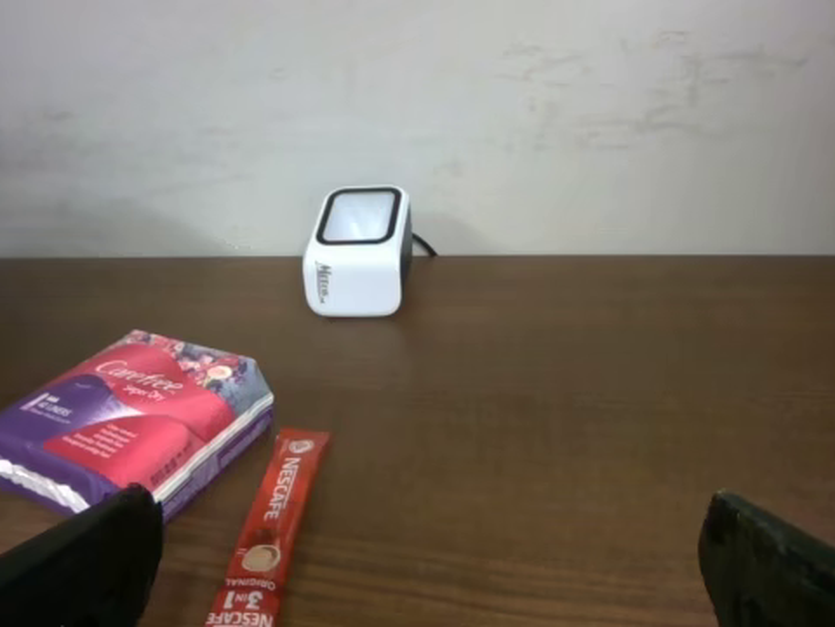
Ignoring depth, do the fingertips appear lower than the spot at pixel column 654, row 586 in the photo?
No.
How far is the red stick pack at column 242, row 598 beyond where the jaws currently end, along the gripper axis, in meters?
About 0.117 meters.
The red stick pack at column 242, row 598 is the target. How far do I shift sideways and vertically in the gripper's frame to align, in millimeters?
Left by 90 millimeters; down by 167 millimeters.
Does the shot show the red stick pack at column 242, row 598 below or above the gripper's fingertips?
Below.
